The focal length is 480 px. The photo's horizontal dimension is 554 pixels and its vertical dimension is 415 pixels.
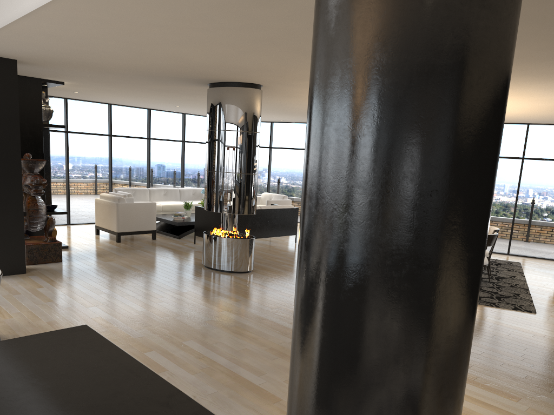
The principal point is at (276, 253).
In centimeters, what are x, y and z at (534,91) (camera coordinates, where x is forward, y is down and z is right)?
(597, -202, 321)

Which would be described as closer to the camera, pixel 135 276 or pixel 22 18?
pixel 22 18

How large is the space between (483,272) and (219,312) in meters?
5.09

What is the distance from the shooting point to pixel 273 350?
14.3 ft

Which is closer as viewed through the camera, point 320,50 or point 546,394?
point 320,50

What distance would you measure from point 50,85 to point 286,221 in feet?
16.0

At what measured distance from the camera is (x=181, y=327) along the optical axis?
15.7 ft

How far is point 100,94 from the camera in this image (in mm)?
9116

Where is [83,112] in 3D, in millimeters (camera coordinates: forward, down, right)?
(10520, -3111, -4272)

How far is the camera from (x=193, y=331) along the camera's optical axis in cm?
471

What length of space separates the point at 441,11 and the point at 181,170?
36.6ft

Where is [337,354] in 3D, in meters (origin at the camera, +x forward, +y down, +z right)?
(2.18, 0.46, 0.28)

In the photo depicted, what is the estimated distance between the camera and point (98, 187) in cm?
1106

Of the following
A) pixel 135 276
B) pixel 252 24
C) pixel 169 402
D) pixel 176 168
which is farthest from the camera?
pixel 176 168

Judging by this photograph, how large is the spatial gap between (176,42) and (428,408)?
12.8 feet

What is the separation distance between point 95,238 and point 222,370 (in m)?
6.39

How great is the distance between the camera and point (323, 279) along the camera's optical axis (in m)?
2.16

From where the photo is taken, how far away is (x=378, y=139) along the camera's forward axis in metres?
1.96

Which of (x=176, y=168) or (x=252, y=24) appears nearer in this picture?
(x=252, y=24)

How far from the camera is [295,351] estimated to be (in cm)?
235

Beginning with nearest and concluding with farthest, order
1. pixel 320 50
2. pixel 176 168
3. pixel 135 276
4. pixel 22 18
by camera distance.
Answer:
pixel 320 50, pixel 22 18, pixel 135 276, pixel 176 168

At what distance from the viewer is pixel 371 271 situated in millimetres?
2066

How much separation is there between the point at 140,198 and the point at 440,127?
10.3 metres
